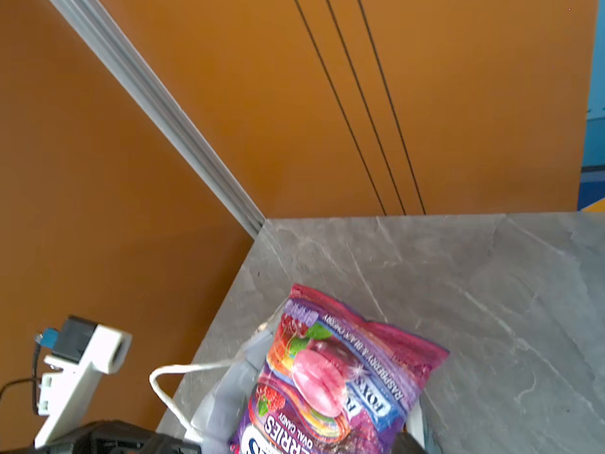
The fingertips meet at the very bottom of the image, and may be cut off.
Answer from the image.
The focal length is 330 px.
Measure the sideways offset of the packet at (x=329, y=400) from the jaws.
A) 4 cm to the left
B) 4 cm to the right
B)
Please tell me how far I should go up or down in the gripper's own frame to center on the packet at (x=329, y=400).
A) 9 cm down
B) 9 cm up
A)
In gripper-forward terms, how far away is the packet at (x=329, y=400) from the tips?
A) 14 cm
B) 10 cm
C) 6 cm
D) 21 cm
B)
